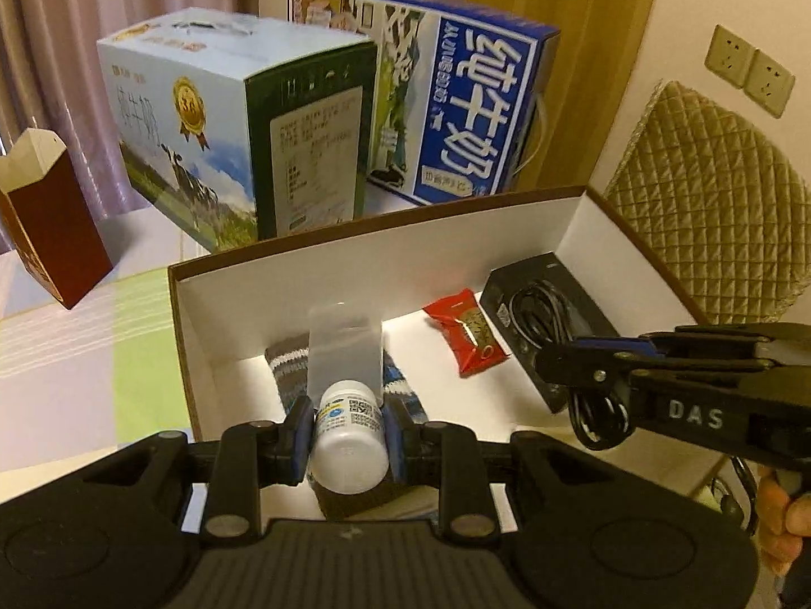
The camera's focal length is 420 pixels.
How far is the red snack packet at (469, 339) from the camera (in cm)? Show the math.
Actual span ≈ 6.8 cm
Edges: (446, 297), (485, 369)
Span in pixels = √((485 - 446)² + (369 - 297)²) = 82 px
Distance from the camera = focal length · actual span / span in pixels = 420 · 6.8 / 82 = 34.8 cm
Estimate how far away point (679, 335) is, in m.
0.150
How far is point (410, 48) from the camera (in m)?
0.340
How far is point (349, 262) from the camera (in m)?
0.283
